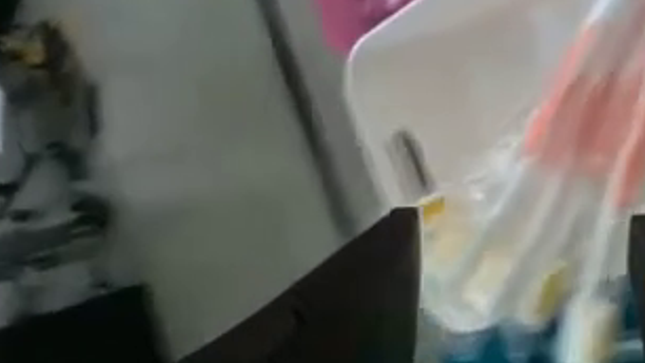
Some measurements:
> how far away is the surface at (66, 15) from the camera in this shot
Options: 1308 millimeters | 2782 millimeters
2782 millimeters
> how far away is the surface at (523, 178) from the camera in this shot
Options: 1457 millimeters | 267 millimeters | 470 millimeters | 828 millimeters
267 millimeters
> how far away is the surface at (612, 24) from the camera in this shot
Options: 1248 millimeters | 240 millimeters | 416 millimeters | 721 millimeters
240 millimeters
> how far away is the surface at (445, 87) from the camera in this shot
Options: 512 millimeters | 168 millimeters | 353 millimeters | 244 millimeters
353 millimeters
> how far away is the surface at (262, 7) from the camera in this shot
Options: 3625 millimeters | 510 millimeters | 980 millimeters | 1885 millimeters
1885 millimeters
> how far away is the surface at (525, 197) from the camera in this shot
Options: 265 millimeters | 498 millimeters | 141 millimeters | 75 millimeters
265 millimeters
